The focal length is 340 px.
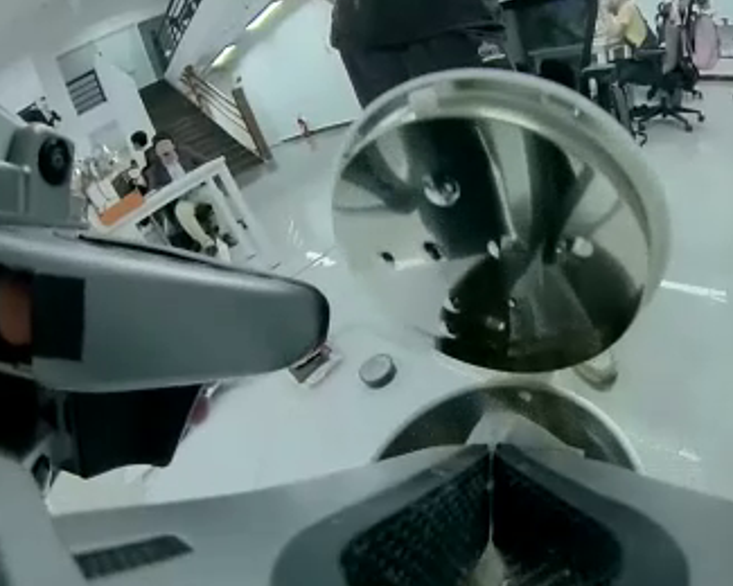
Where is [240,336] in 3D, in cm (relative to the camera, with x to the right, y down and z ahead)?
(-3.4, 1.2, 9.6)

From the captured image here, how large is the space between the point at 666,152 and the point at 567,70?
1362 millimetres

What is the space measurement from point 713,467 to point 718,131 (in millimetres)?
2679

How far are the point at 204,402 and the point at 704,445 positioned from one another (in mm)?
1104

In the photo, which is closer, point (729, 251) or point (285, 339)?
point (285, 339)

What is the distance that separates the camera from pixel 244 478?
0.514m

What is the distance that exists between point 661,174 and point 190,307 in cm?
218.7

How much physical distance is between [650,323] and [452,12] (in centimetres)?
98.8

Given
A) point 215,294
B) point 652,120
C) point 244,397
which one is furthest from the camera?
point 652,120

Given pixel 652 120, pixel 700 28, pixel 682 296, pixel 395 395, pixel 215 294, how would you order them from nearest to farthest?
pixel 215 294, pixel 395 395, pixel 682 296, pixel 700 28, pixel 652 120

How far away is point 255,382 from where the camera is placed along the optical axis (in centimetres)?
68.3

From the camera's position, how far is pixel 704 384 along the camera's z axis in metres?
0.566

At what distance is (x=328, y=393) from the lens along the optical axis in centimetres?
57.1

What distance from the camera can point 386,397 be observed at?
0.509m

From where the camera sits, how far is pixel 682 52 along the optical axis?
1.379 m

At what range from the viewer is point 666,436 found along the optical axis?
21.78 inches

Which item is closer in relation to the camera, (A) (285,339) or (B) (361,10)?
(A) (285,339)

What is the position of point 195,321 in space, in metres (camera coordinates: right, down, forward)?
(-0.044, 0.007, 0.089)

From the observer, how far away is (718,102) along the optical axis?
189.6 centimetres

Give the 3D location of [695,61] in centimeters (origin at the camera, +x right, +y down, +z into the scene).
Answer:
(220.6, -175.6, 136.2)

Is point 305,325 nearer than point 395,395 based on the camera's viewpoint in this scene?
Yes

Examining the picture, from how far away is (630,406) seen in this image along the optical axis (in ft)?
2.151

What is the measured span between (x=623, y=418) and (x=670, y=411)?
12.6 cm
